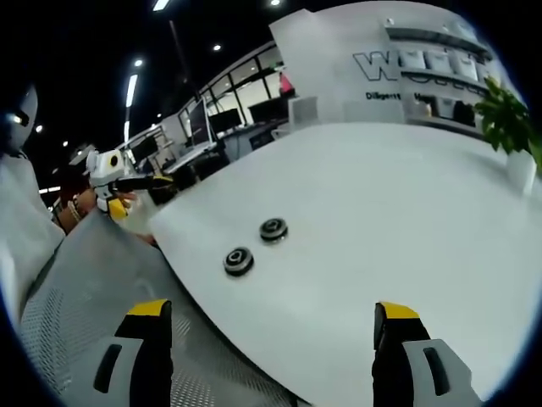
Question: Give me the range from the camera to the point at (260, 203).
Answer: roughly 38.2 cm

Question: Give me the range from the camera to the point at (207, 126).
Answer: roughly 70.7 cm

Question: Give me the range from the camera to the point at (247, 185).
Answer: roughly 49.2 cm

